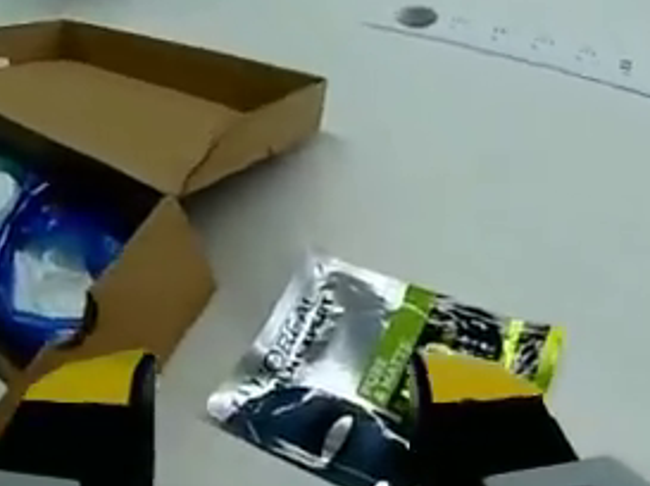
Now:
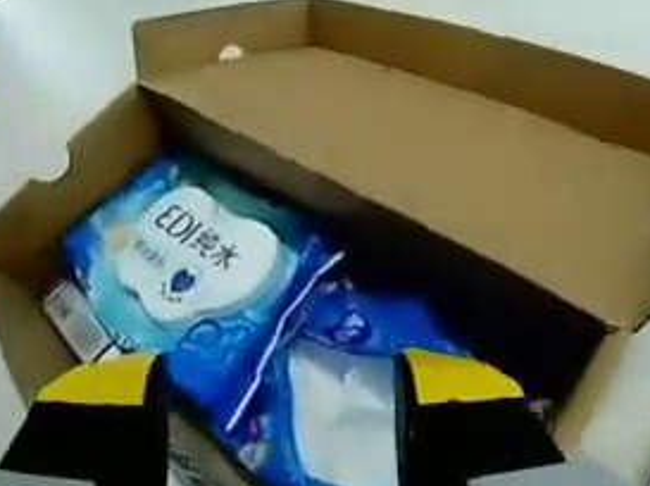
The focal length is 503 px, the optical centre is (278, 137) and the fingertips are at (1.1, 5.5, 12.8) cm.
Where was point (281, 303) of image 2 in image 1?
[9, 216]
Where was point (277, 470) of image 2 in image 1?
[1, 309]
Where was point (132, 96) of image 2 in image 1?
out of view
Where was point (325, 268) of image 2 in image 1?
[36, 192]
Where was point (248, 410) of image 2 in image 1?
out of view
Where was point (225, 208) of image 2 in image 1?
out of view
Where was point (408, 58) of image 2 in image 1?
[125, 65]
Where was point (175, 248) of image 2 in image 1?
out of view
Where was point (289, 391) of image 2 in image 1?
[12, 268]
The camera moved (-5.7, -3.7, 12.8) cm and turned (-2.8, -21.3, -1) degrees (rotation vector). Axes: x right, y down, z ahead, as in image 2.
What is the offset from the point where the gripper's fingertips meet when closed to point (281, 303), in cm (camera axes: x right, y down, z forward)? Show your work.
Match in image 1: (9, 216)
Lens distortion: large, but it has little effect on this depth
Corrected for the turn = (9, 216) rotated by (2.8, 21.3, 1) degrees = (218, 181)
Shift in y = 181 - 303 = -122 px
Pixels from centre = 181 - 137 = 44 px
Depth = (focal length * move down - pixels from centre * move ahead) / shift = (503 * (-3.7) - 44 * 12.8) / (-122) = (-1861.1 - 563.2) / (-122) = -2424.3 / (-122) = 19.9 cm
Right of the camera ~ 0.1 cm
Down from the camera ~ 6.8 cm
Offset = (right, down, depth) - fingertips = (0.1, 6.8, 19.9) - (1.1, 5.5, 12.8) = (-1.0, 1.3, 7.1) cm
Would closing now pinch that exact spot? no
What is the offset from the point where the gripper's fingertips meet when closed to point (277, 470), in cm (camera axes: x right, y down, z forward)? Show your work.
Match in image 1: (1, 309)
Lens distortion: too large to triangulate
Estimated depth ~ 14.7 cm
Right of the camera ~ 0.0 cm
Down from the camera ~ 11.6 cm
Offset = (right, down, depth) - fingertips = (0.0, 11.6, 14.7) - (1.1, 5.5, 12.8) = (-1.1, 6.1, 1.9) cm
Would closing now pinch that exact spot? no
